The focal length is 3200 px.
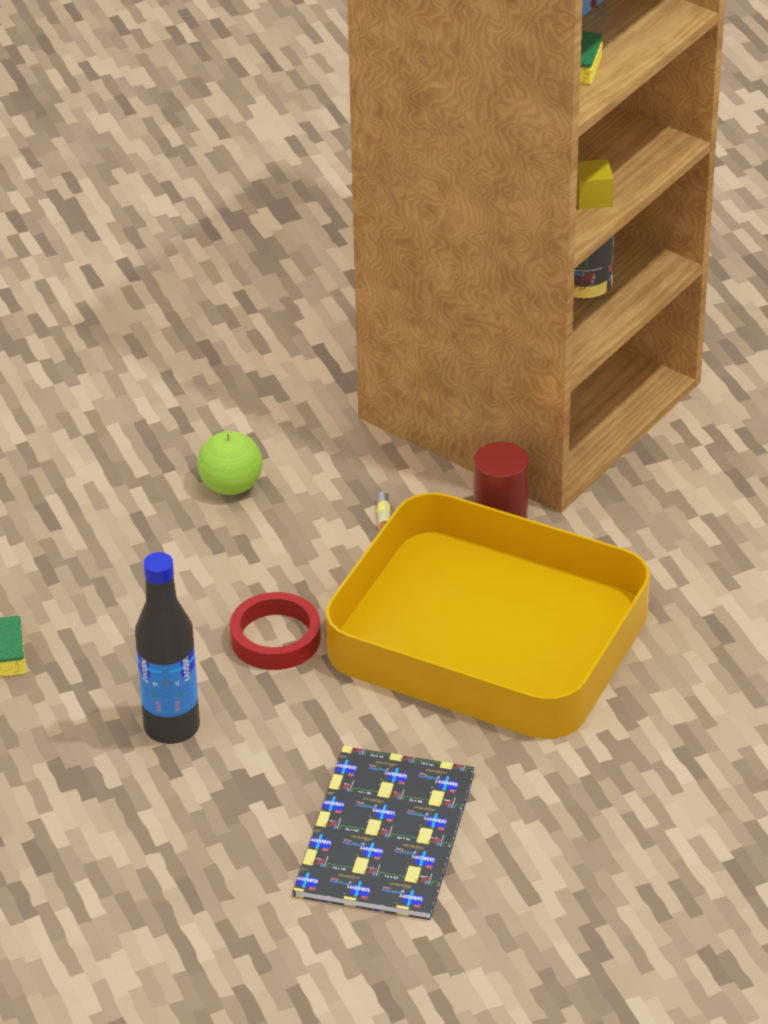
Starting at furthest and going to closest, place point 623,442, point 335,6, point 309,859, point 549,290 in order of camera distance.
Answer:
point 335,6, point 623,442, point 549,290, point 309,859

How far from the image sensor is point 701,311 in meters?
3.719

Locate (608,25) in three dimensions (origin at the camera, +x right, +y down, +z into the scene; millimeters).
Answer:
(241, -523, 3434)

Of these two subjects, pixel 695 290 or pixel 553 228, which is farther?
pixel 695 290

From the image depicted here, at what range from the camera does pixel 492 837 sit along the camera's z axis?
10.670 feet

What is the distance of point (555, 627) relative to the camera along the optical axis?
3480 mm

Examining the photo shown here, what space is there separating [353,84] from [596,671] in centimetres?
68.4

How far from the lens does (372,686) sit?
341.9cm

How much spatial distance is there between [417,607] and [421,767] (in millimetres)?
251

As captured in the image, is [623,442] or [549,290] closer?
[549,290]

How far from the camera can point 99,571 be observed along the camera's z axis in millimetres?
3563

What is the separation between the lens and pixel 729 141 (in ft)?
13.687

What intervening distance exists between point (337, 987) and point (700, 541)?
2.486 ft

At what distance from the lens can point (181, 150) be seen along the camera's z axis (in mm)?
4175

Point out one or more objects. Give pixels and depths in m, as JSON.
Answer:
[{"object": "bottle", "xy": [166, 657], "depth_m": 3.276}]

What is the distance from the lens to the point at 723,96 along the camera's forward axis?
425.0cm

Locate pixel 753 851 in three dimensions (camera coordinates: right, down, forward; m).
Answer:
(0.374, 0.343, 3.232)

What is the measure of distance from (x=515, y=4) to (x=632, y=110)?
1.338 feet
